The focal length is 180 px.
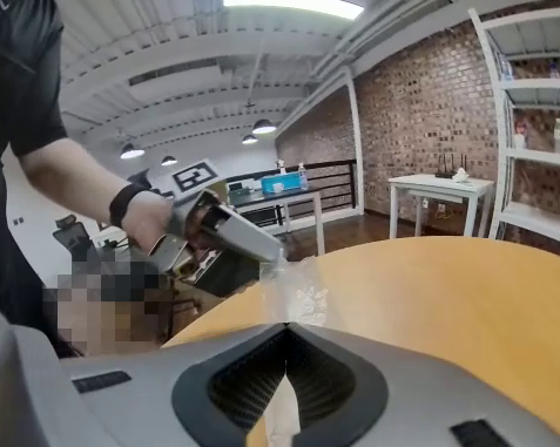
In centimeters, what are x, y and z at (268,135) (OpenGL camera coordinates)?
(-37.6, 275.1, -523.8)

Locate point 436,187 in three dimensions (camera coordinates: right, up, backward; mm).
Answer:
(1185, 295, -1070)

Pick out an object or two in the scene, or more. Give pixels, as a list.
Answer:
- bag [301, 291]

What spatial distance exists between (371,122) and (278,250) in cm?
307.2

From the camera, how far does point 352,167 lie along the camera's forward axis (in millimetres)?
2914

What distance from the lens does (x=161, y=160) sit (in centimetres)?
480.4

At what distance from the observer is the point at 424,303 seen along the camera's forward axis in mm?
206

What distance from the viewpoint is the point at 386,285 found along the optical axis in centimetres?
26.6

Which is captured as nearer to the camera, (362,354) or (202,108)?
(362,354)

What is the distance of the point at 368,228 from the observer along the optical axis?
240.7 cm

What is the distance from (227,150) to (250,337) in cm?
580.2

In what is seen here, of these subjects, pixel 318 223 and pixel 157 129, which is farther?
pixel 157 129

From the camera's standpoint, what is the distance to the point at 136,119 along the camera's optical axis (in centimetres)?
308.5

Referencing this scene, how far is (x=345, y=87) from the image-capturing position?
259.6 centimetres

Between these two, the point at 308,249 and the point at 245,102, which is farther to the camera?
the point at 245,102

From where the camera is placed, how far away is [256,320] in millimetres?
250

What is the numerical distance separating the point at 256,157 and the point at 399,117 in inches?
167.61
